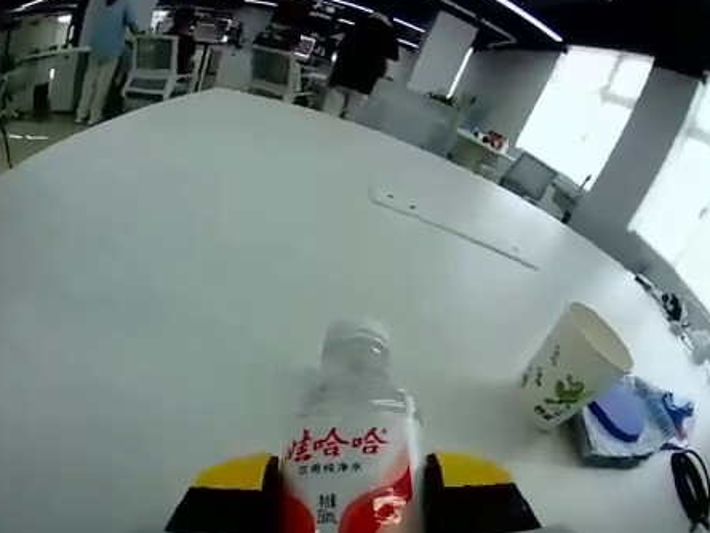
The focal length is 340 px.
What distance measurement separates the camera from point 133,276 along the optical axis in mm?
187

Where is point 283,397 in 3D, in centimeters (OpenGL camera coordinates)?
(-3.7, -6.7, -16.1)

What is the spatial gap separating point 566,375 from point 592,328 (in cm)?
5.4

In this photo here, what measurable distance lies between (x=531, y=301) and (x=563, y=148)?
3.911 meters

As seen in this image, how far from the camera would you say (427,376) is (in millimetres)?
210

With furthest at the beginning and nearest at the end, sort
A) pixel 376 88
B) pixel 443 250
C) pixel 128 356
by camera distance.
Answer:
pixel 376 88 > pixel 443 250 > pixel 128 356

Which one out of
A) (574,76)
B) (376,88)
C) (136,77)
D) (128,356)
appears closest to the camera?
(128,356)

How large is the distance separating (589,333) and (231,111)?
70.4 centimetres

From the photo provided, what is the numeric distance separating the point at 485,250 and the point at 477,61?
22.918 feet

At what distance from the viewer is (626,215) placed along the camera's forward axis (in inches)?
85.93

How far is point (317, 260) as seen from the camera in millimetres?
275

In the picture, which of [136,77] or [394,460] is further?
[136,77]

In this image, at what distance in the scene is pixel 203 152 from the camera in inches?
15.32

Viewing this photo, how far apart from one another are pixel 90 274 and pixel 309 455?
18.9cm

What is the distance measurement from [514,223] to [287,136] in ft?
1.597

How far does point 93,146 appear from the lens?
1.050ft

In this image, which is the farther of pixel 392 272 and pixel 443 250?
pixel 443 250

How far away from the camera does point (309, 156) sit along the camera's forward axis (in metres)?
0.504

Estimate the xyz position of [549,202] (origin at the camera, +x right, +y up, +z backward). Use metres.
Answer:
(1.886, 0.677, -2.875)

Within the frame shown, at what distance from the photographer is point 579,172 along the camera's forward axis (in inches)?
115.17

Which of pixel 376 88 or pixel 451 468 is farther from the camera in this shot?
pixel 376 88

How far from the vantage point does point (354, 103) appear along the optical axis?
2.410 meters

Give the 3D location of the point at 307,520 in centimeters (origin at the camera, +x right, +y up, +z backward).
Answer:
(-1.3, -7.0, -7.4)
